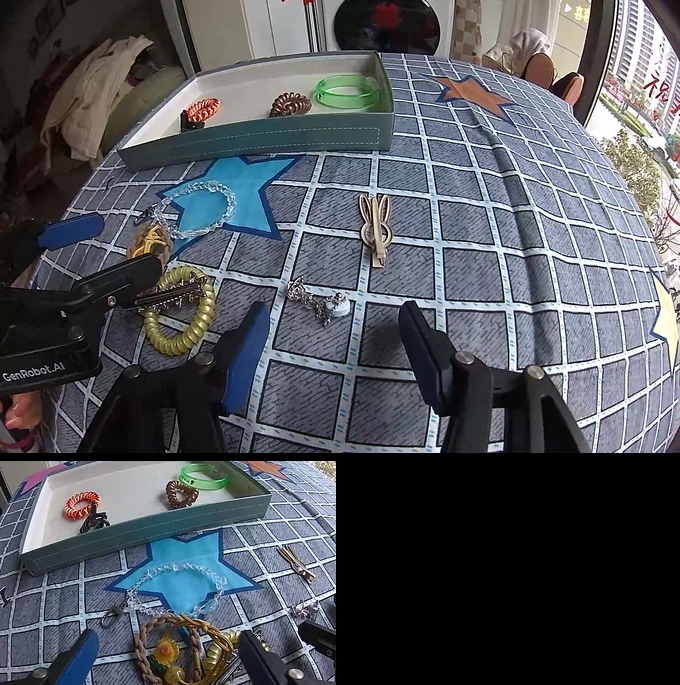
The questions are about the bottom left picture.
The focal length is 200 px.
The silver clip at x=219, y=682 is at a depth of 11.3 cm.
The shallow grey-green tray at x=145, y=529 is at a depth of 19.0 cm.
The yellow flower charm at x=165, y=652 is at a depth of 13.2 cm.
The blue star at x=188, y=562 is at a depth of 19.1 cm.
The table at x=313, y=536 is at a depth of 22.0 cm.
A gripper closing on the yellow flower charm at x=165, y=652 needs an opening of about 1.7 cm.
